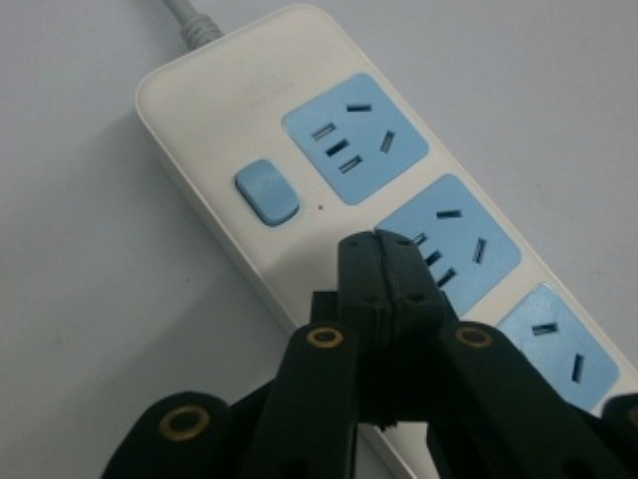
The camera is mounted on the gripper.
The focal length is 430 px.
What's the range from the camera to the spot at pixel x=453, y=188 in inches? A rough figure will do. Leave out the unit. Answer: 5
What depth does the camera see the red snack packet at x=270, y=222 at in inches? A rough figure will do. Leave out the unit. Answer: red snack packet not found
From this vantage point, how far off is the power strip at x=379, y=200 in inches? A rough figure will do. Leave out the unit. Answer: 5
